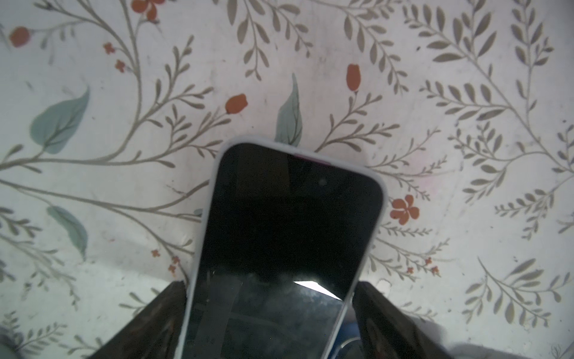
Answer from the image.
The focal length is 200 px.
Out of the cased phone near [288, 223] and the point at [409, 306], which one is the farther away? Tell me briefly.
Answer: The point at [409, 306].
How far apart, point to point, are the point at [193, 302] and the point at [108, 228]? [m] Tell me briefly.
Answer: roughly 0.052 metres
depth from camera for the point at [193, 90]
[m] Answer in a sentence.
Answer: That's 0.083 metres.
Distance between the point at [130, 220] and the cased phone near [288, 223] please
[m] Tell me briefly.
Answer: Just about 0.073 metres.
